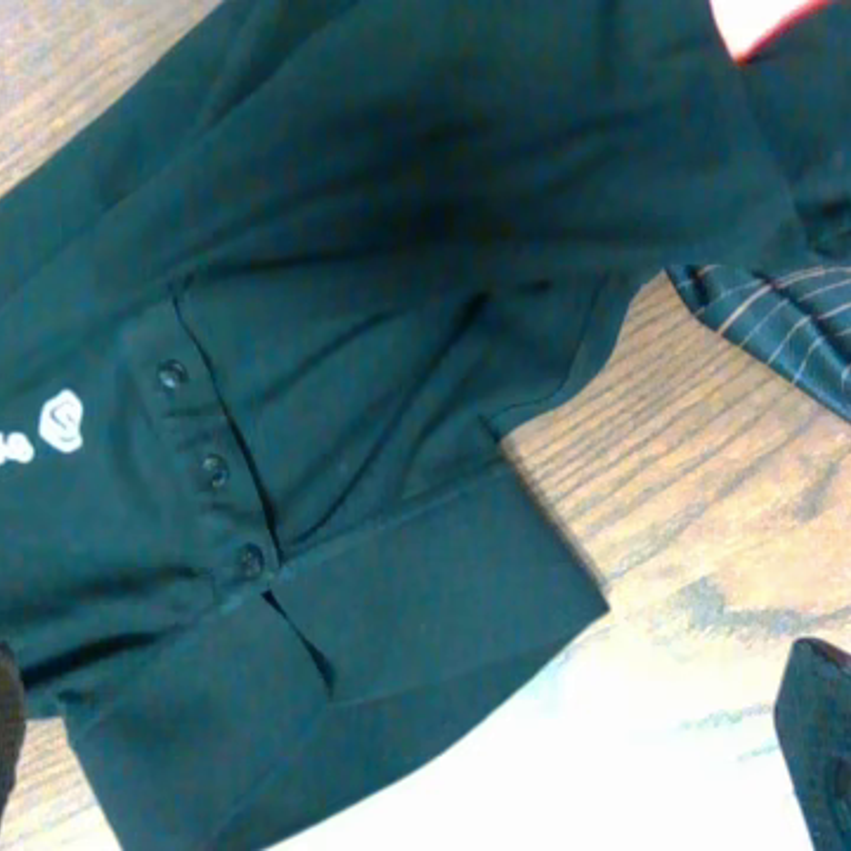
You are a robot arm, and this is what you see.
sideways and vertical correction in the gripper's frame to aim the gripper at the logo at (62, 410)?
left: 13.9 cm, then down: 5.6 cm
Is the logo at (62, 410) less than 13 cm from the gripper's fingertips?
no
